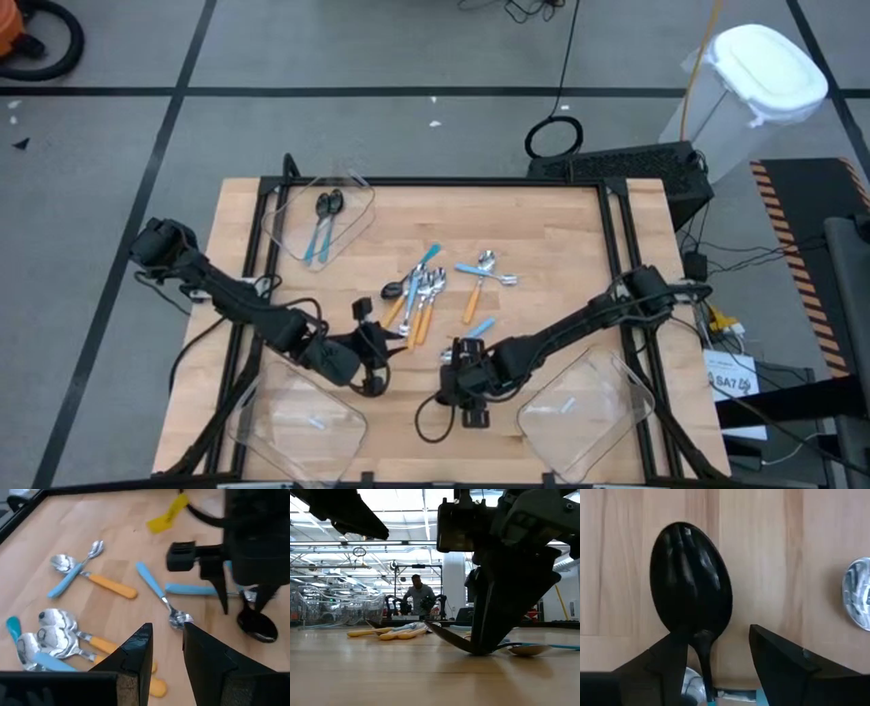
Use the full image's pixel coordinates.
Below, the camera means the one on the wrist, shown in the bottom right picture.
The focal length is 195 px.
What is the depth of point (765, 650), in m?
0.084
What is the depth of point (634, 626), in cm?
11.8
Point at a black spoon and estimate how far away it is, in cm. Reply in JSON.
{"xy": [689, 579], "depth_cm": 9.8}
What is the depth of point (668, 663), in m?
0.066
